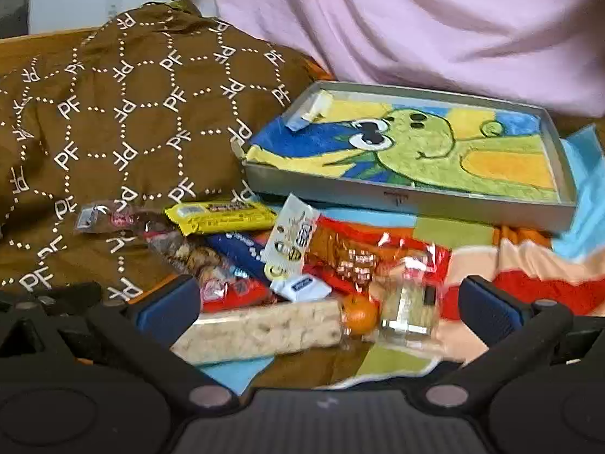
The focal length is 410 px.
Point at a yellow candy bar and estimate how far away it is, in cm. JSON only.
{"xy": [197, 217], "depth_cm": 34.7}
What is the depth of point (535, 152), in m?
0.478
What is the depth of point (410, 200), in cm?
38.1
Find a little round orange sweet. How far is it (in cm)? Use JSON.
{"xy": [360, 313], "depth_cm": 30.8}
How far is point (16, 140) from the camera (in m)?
0.331
